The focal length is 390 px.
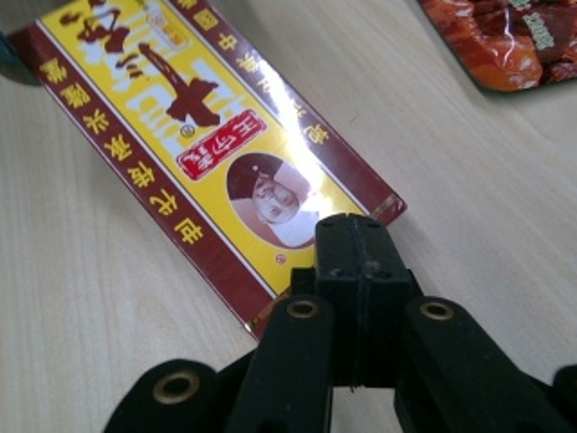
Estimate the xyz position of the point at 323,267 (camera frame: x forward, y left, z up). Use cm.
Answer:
(7.5, -0.7, -1.0)

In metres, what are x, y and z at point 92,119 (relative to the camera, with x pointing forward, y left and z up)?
(0.117, 0.057, 0.028)

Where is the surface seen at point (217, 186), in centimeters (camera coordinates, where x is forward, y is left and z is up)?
(11.3, 2.0, 0.8)

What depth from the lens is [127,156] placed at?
0.114 meters

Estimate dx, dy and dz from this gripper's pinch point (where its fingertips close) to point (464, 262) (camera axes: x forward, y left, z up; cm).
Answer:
(1.6, -4.4, -0.9)

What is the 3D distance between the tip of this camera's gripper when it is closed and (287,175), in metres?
0.024

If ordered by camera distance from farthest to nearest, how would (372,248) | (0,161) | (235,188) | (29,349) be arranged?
(0,161)
(29,349)
(235,188)
(372,248)

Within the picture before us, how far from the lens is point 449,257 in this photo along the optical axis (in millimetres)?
129

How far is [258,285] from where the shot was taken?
0.090 m

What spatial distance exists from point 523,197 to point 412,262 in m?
0.048

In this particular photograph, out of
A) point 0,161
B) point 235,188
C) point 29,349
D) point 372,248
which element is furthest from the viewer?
point 0,161

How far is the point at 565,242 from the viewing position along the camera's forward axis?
12.6cm

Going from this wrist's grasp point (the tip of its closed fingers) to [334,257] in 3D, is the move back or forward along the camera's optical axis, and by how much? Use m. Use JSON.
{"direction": "back", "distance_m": 0.033}

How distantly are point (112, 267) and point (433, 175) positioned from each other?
0.405 ft

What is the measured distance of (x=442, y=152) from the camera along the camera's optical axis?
0.149 metres

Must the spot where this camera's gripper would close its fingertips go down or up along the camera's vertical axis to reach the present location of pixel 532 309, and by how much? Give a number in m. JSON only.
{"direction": "down", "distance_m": 0.022}

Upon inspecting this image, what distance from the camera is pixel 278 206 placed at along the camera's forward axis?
11.2 cm

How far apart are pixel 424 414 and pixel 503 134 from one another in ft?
0.407

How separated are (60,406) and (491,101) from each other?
0.625 ft

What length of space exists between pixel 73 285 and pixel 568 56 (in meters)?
0.215

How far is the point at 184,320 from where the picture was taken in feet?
0.436

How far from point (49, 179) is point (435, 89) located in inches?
6.65

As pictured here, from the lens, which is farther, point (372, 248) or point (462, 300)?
point (462, 300)

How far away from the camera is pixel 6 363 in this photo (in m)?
0.135

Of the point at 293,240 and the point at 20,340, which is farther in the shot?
the point at 20,340

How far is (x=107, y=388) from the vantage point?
0.126 meters

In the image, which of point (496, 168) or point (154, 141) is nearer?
point (154, 141)
